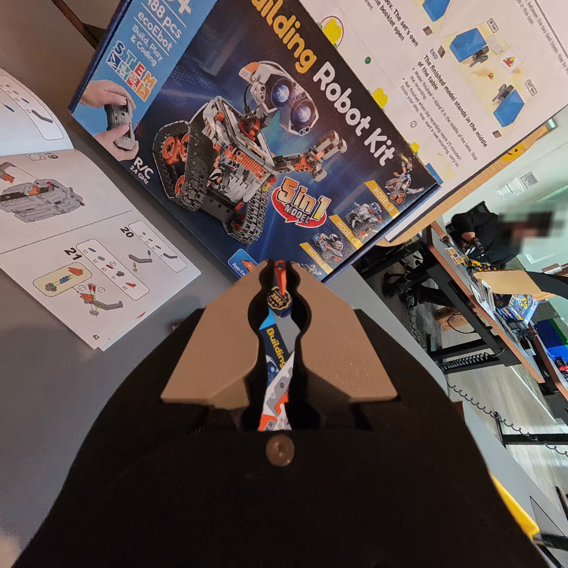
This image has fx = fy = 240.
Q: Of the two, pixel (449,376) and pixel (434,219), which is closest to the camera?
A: Pixel (434,219)
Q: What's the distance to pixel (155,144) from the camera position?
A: 248 mm
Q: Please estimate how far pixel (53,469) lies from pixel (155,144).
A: 281 mm
